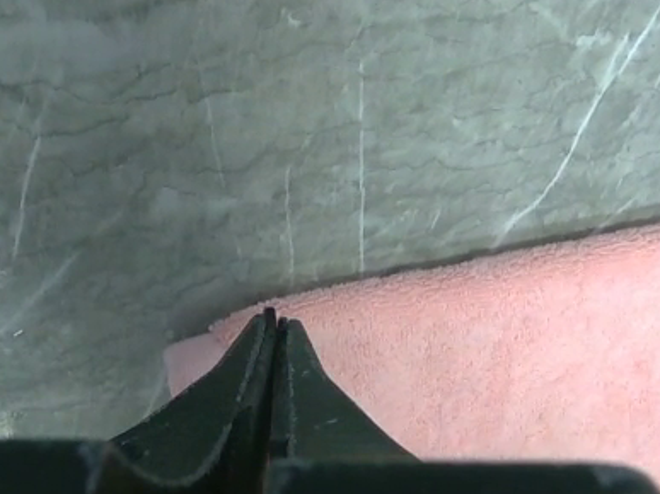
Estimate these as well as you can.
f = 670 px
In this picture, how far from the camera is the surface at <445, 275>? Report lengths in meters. 0.217 meters.
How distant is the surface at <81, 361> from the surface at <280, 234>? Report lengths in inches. 2.6 inches.
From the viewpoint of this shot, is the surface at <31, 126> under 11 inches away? Yes.
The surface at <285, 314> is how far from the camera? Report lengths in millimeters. 199 millimeters.
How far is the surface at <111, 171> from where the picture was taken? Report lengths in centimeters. 16.7 centimeters.
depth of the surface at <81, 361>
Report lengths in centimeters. 18.2 centimeters.
